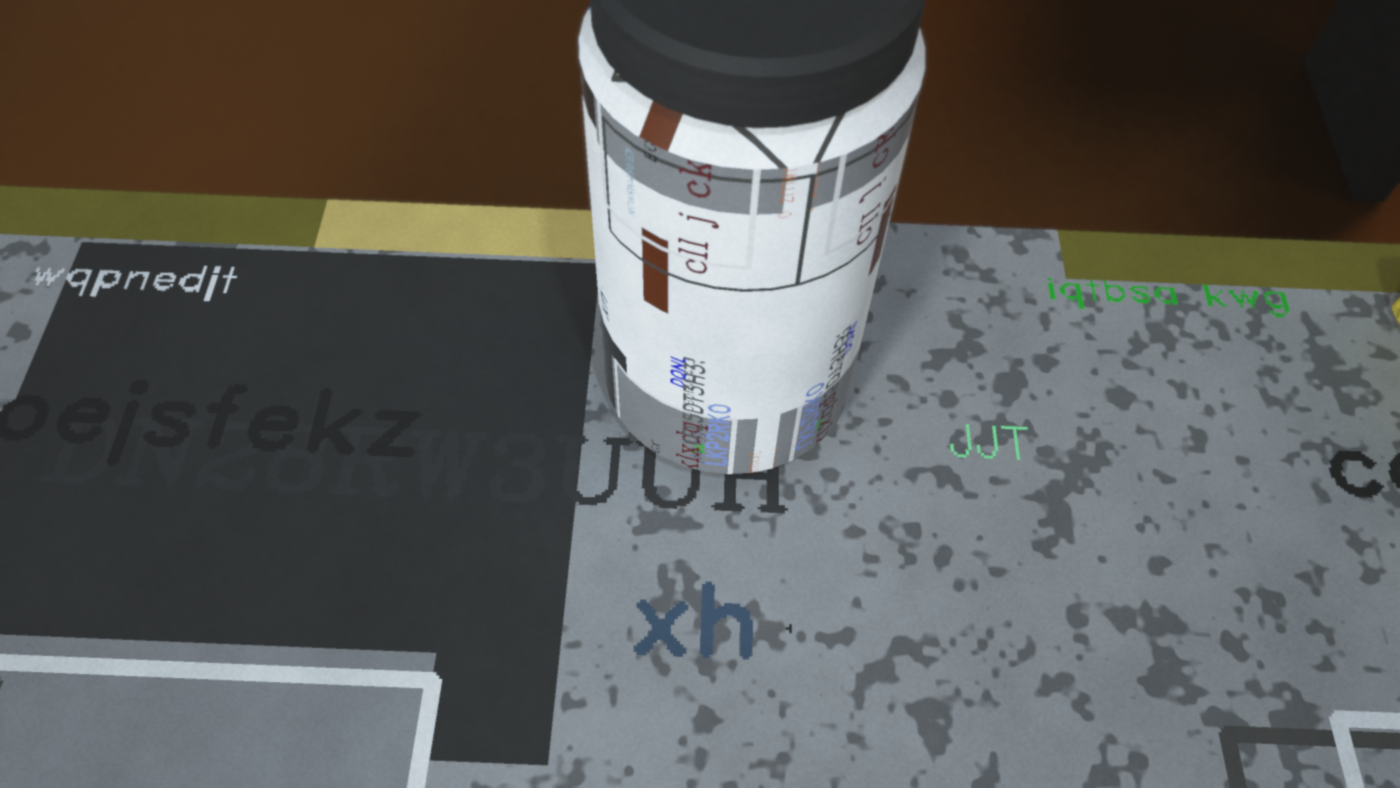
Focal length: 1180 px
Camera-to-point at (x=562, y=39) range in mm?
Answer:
1406
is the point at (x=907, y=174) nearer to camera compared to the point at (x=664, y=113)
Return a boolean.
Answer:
false
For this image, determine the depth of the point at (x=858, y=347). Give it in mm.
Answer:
278
